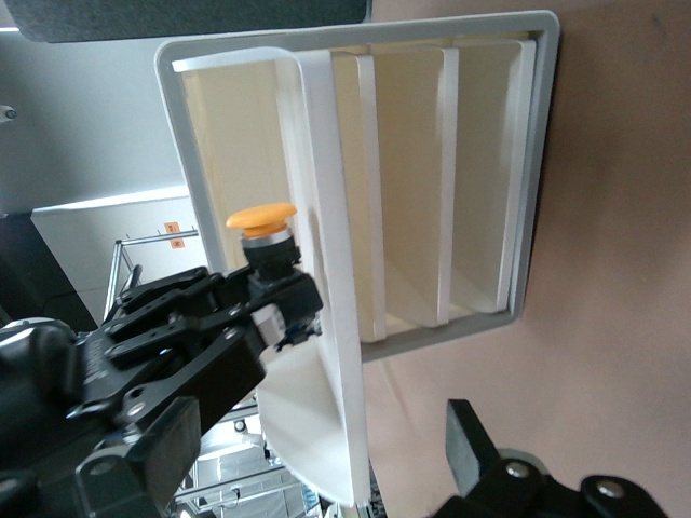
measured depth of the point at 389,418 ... 1032 millimeters
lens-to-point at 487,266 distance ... 429 millimeters
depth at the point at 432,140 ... 351 millimeters
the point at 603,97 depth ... 294 millimeters
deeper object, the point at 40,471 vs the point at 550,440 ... the point at 550,440
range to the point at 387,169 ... 357 millimeters
